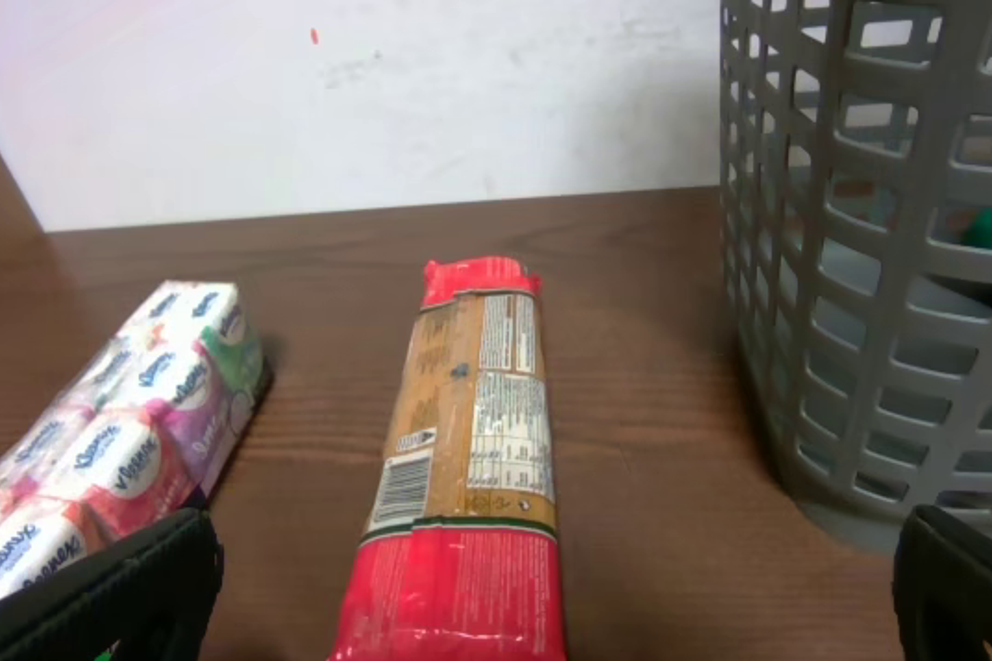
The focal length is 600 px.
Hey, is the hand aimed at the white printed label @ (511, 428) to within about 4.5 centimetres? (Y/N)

N

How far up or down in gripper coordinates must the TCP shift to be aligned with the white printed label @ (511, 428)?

10.5 centimetres down

